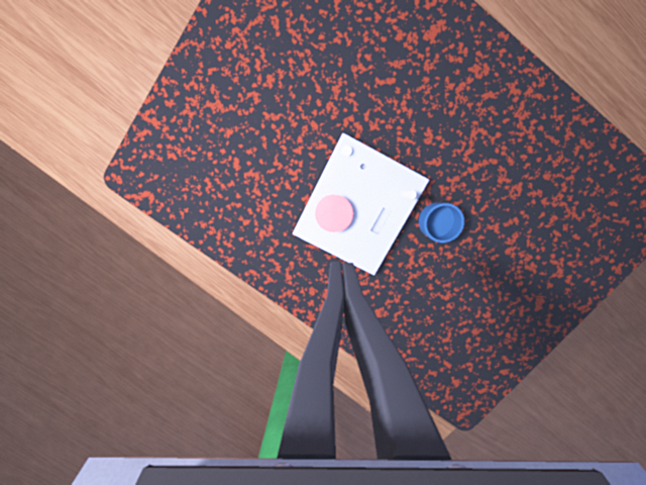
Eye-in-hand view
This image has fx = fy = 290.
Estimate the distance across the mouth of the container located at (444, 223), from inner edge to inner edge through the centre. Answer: 3.8cm
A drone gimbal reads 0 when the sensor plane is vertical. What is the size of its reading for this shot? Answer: 78°
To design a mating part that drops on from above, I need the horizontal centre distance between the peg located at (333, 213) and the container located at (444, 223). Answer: 12.0cm
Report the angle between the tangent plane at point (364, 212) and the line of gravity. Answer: 90°
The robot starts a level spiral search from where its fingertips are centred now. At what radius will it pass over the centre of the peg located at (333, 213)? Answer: 1.3cm
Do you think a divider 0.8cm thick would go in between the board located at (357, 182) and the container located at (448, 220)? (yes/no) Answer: yes
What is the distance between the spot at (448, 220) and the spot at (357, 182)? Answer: 11.6cm
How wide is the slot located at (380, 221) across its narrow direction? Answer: 1.1cm
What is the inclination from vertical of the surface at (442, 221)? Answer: 90°
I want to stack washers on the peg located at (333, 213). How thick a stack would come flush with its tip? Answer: 1.1cm
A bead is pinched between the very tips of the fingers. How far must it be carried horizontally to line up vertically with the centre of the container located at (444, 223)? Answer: 11.8cm
